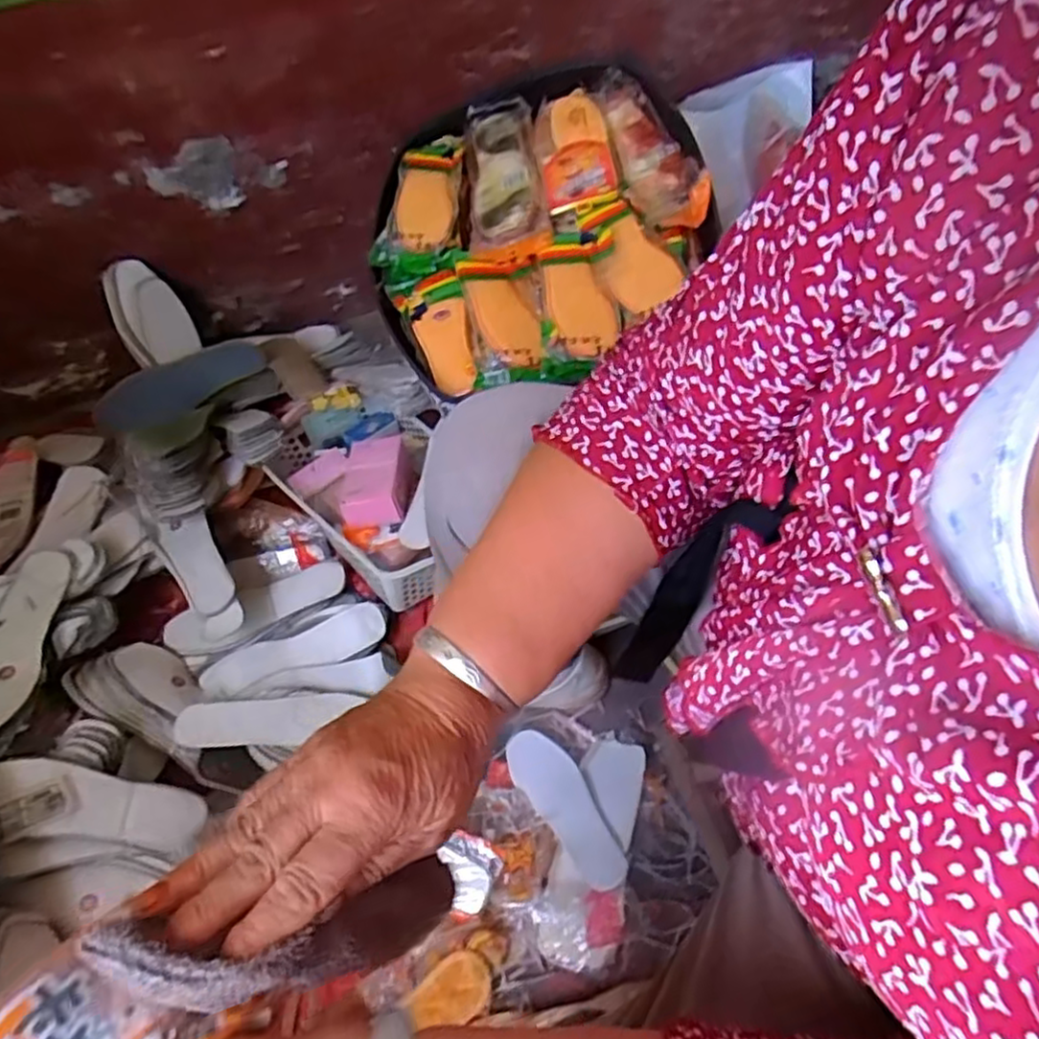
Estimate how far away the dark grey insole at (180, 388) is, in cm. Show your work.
Opposite edges: (94, 416), (265, 358)
Actual span ≈ 25.1 cm
Apparent span = √((265 − 94)² + (416 − 358)²) = 181 px
Focal length ≈ 710 px
Depth = focal length × actual span ÷ apparent span = 710 × 25.1 ÷ 181 = 98.5 cm
